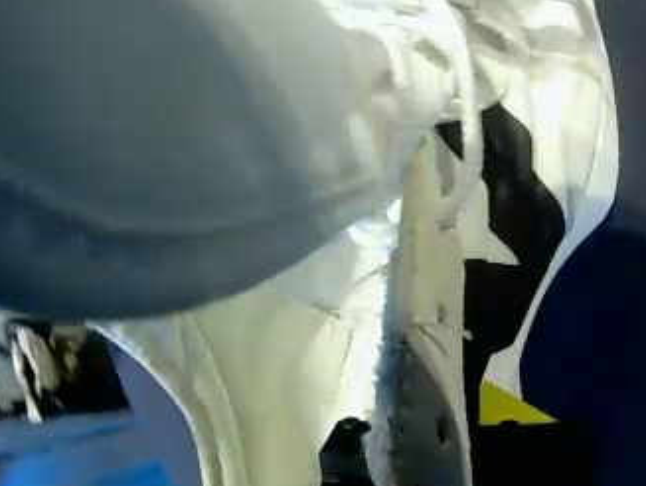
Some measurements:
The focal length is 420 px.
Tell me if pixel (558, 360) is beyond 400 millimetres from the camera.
No
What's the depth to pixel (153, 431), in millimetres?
About 378 millimetres
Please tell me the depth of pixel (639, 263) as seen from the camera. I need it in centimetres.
About 15.5 centimetres
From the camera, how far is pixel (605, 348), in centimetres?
About 16.3 centimetres
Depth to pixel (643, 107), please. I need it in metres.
About 0.153 metres
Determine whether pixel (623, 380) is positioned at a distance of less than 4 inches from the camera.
No
